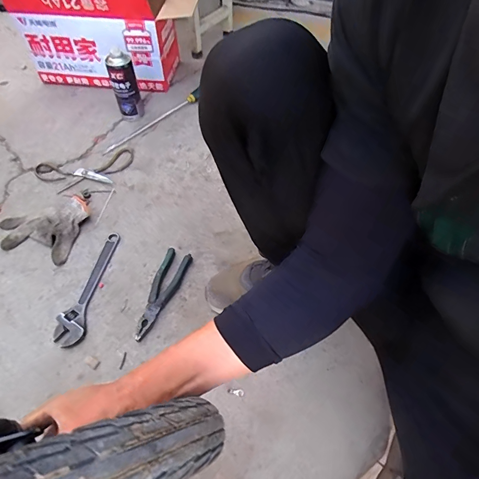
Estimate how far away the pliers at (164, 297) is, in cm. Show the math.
Opposite edges: (184, 256), (142, 339)
Real size parallel to the image plane ≈ 17.7 cm
Size in pixels = √((184 - 142)² + (339 - 256)²) = 93 px
Focal length ≈ 360 px
Depth = focal length · real size / size in pixels = 360 · 17.7 / 93 = 68.5 cm
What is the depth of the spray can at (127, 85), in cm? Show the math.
Opposite edges: (114, 49), (133, 120)
Real size parallel to the image plane ≈ 19.1 cm
Size in pixels = √((133 - 114)² + (120 - 49)²) = 73 px
Depth = focal length · real size / size in pixels = 360 · 19.1 / 73 = 94.2 cm
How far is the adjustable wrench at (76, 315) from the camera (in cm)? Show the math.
Opposite edges: (111, 233), (69, 347)
Real size parallel to the image plane ≈ 23.7 cm
Size in pixels = √((111 - 69)² + (347 - 233)²) = 121 px
Depth = focal length · real size / size in pixels = 360 · 23.7 / 121 = 70.5 cm
